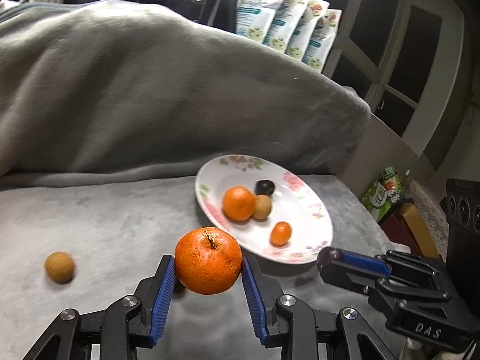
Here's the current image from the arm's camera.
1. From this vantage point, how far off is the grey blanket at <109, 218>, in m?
0.199 metres from the camera.
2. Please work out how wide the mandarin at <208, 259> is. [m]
It measures about 0.038 metres.
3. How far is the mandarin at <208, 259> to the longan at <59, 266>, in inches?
That's roughly 4.7 inches.
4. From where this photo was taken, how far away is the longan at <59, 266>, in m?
Depth: 0.131 metres.
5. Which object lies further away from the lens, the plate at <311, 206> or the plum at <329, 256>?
My answer is the plate.
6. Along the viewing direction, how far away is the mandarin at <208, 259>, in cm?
Maybe 10.9 centimetres.
